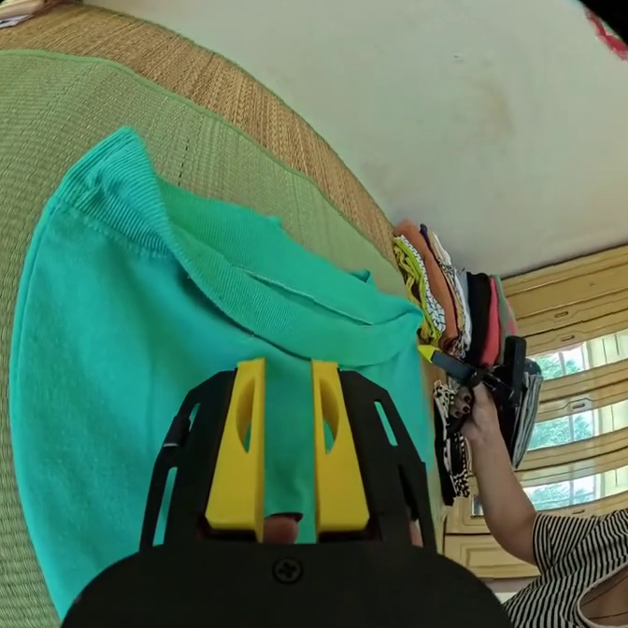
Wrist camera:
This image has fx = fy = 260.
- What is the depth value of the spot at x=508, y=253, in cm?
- 141.1 centimetres.
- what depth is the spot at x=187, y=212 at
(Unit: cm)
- 22.5 centimetres.
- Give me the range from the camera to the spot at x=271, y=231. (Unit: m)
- 0.315 metres.
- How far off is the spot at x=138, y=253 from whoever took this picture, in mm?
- 175 millimetres.
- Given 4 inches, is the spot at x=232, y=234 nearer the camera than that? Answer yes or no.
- No.
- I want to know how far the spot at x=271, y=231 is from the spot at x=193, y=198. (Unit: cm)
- 10.3 centimetres.
